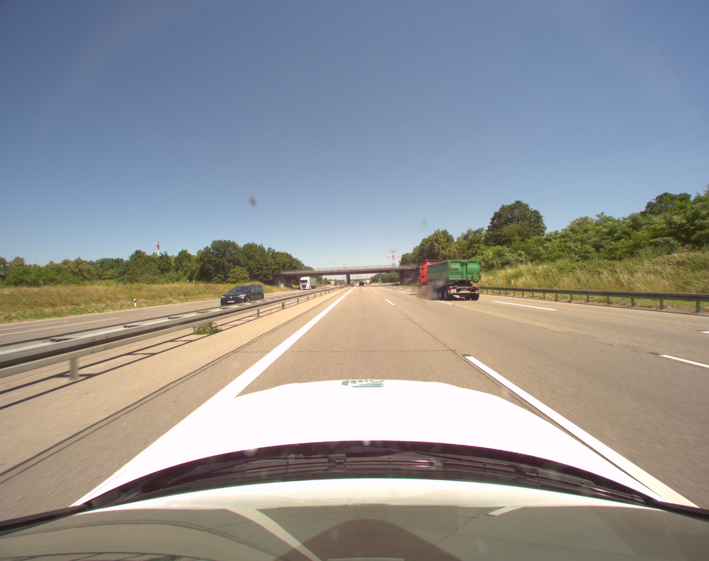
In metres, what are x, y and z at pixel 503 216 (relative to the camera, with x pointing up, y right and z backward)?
(16.42, 38.51, -70.86)

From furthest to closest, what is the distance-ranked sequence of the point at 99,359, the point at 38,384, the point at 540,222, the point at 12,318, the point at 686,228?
the point at 540,222 → the point at 686,228 → the point at 12,318 → the point at 99,359 → the point at 38,384

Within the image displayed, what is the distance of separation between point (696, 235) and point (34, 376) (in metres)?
34.6

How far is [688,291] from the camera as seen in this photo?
13.3 metres

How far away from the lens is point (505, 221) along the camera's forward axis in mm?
70275

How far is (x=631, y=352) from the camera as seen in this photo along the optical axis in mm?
5375

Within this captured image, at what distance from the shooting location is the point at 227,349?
6261 millimetres

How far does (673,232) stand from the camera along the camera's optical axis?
70.9 ft

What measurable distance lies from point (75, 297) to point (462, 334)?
115ft

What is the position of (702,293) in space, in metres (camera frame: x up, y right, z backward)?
(-0.68, 16.57, -12.82)

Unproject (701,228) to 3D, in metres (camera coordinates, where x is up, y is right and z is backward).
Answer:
(4.07, 27.91, -21.67)

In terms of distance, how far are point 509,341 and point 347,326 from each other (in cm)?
493

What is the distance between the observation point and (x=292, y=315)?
1270 cm

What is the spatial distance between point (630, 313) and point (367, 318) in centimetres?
1136

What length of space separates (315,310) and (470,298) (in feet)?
44.3

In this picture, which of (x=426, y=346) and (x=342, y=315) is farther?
(x=342, y=315)

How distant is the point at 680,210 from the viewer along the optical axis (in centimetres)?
2208

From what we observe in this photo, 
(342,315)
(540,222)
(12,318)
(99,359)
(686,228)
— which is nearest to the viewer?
(99,359)

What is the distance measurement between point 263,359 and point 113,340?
2.63m

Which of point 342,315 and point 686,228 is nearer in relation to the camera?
point 342,315

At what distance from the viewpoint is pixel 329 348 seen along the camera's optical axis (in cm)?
609

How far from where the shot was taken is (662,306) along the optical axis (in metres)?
12.6
